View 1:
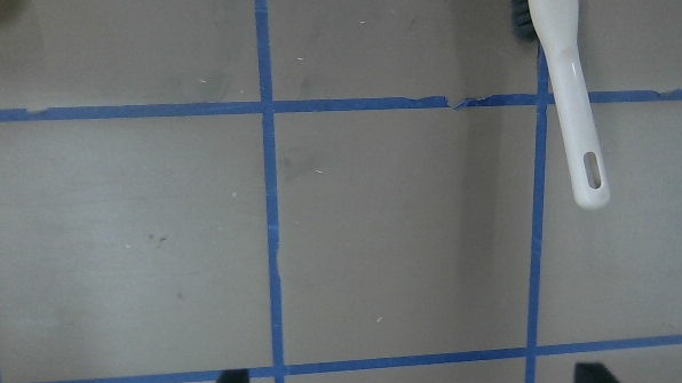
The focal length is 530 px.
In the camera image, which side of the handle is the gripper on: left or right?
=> left
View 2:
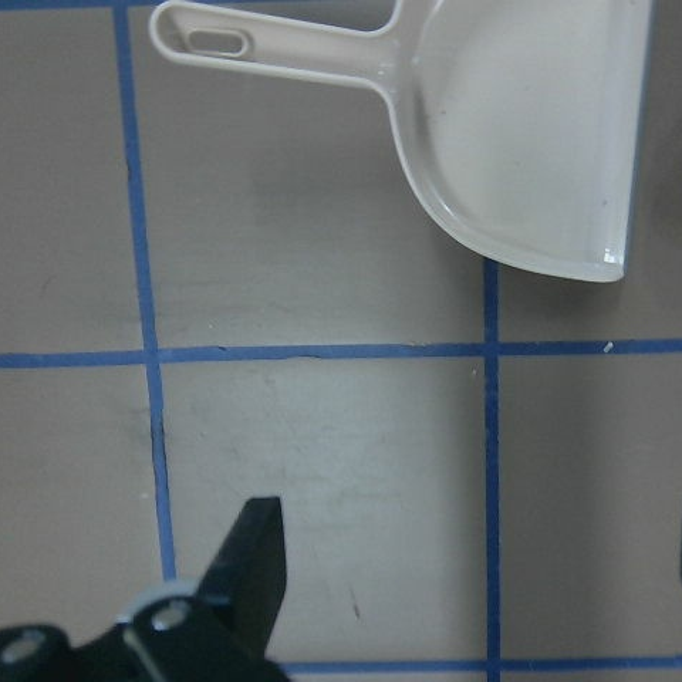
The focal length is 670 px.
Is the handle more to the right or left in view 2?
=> left
